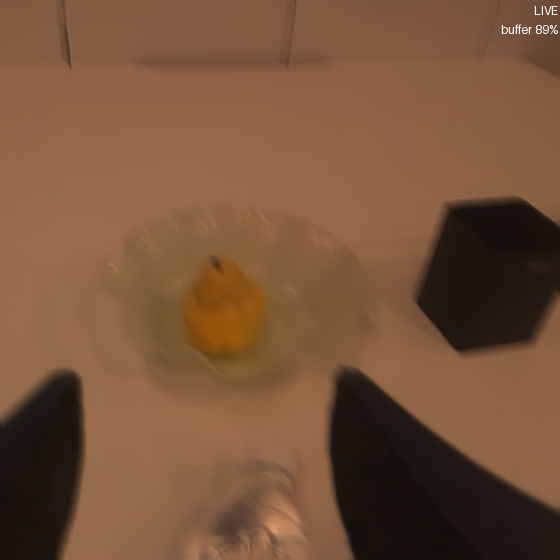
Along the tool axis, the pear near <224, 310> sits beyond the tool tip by 29 centimeters.
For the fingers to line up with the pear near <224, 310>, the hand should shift 2 centimeters right.
